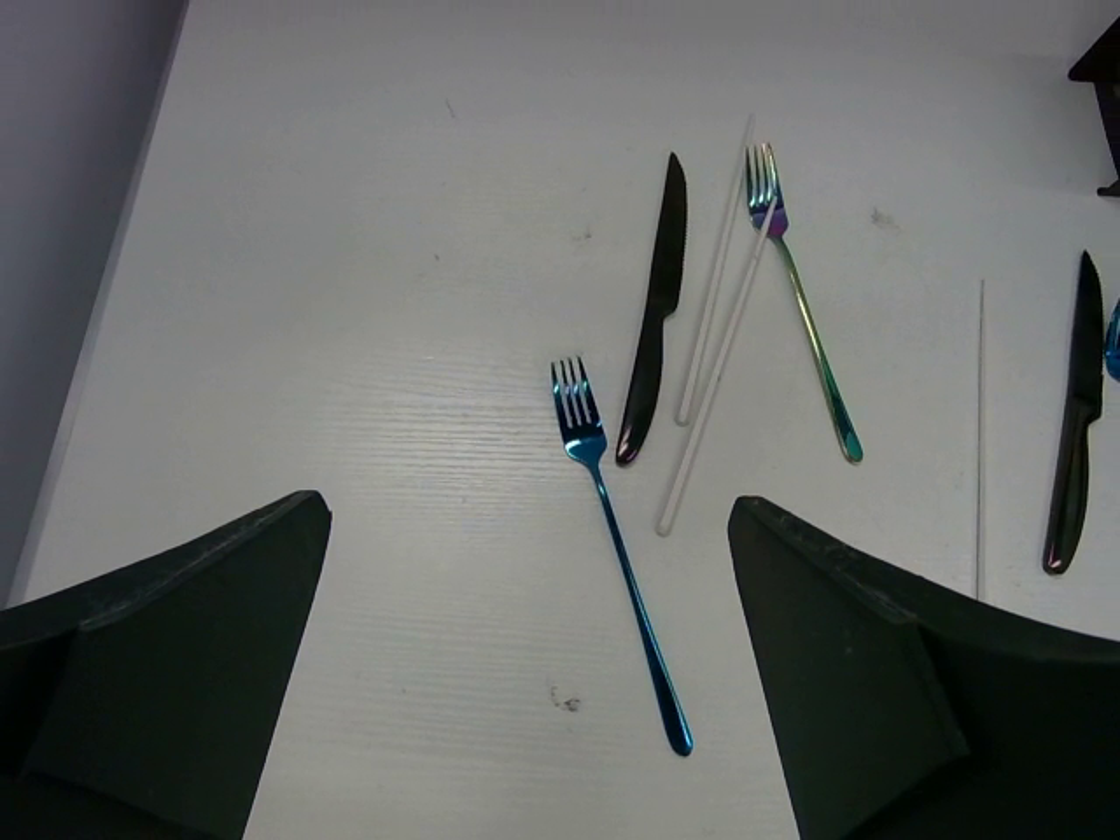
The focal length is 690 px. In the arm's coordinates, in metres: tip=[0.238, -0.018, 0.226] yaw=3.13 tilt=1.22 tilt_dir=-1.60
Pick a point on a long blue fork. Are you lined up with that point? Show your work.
Long blue fork: at (615, 543)
Where the gripper would land if lowered vertically: (526, 604)
Error right in the picture ≈ 0.047 m
Error up in the picture ≈ 0.033 m
Picture right, in the arm's axes = (cos(yaw), sin(yaw)) = (cos(3.13), sin(3.13)) = (-1.000, 0.012)
Picture up, in the arm's axes = (-sin(yaw), cos(yaw)) = (-0.012, -1.000)
Move = error right * picture right + error up * picture up = 0.047 * (-1.000, 0.012) + 0.033 * (-0.012, -1.000) = (-0.047, -0.032) m
Target = tip + move = (0.238, -0.018) + (-0.047, -0.032) = (0.191, -0.050) m
Distance to move = sqrt((-0.047)^2 + (-0.032)^2) = 0.057 m
Lined up (within 0.02 m)? 0.057 >= 0.02, so no
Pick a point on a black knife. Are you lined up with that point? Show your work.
Black knife: at (651, 315)
Where the gripper would land if lowered vertically: (526, 604)
Error right in the picture ≈ 0.071 m
Error up in the picture ≈ 0.167 m
Picture right, in the arm's axes = (cos(yaw), sin(yaw)) = (cos(3.13), sin(3.13)) = (-1.000, 0.012)
Picture up, in the arm's axes = (-sin(yaw), cos(yaw)) = (-0.012, -1.000)
Move = error right * picture right + error up * picture up = 0.071 * (-1.000, 0.012) + 0.167 * (-0.012, -1.000) = (-0.073, -0.166) m
Target = tip + move = (0.238, -0.018) + (-0.073, -0.166) = (0.165, -0.184) m
Distance to move = sqrt((-0.073)^2 + (-0.166)^2) = 0.181 m
Lined up (within 0.02 m)? 0.181 >= 0.02, so no
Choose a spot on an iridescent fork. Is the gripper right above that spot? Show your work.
Iridescent fork: at (802, 296)
Where the gripper would land if lowered vertically: (526, 604)
Error right in the picture ≈ 0.165 m
Error up in the picture ≈ 0.184 m
Picture right, in the arm's axes = (cos(yaw), sin(yaw)) = (cos(3.13), sin(3.13)) = (-1.000, 0.012)
Picture up, in the arm's axes = (-sin(yaw), cos(yaw)) = (-0.012, -1.000)
Move = error right * picture right + error up * picture up = 0.165 * (-1.000, 0.012) + 0.184 * (-0.012, -1.000) = (-0.167, -0.182) m
Target = tip + move = (0.238, -0.018) + (-0.167, -0.182) = (0.071, -0.200) m
Distance to move = sqrt((-0.167)^2 + (-0.182)^2) = 0.247 m
Lined up (within 0.02 m)? 0.247 >= 0.02, so no
